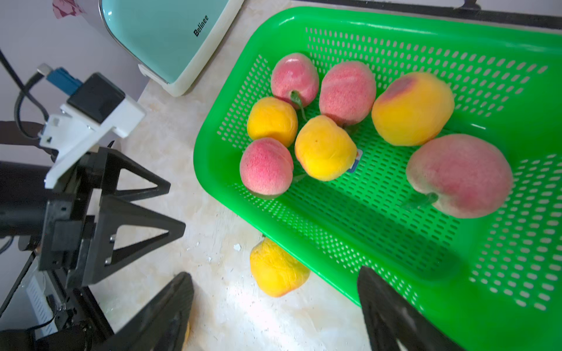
how much left or right till im lined up with the perforated plastic basket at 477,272 Answer: Right by 0.208 m
Is the pink peach at 459,168 sitting left or right of the fingertips? Answer: Right
how far forward must the claw go to be level with the perforated plastic basket Answer: 0.078 m
